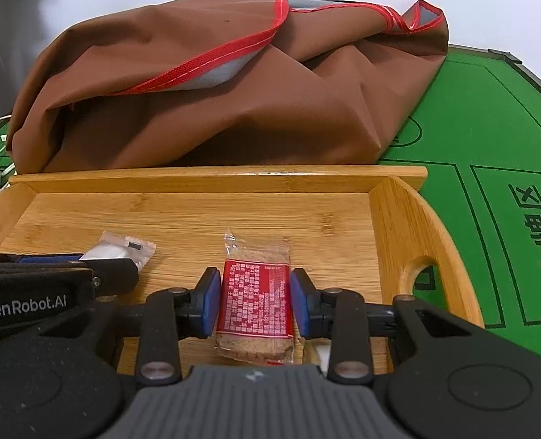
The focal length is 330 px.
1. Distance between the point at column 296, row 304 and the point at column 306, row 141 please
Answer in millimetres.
127 mm
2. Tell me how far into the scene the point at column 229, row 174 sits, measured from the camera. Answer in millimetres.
230 mm
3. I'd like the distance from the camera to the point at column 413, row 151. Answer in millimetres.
278 mm
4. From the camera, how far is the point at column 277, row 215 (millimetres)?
218 mm
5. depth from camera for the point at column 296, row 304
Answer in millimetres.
122 mm
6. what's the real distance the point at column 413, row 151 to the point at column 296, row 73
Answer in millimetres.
138 mm
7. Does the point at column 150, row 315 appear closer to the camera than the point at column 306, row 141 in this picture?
yes
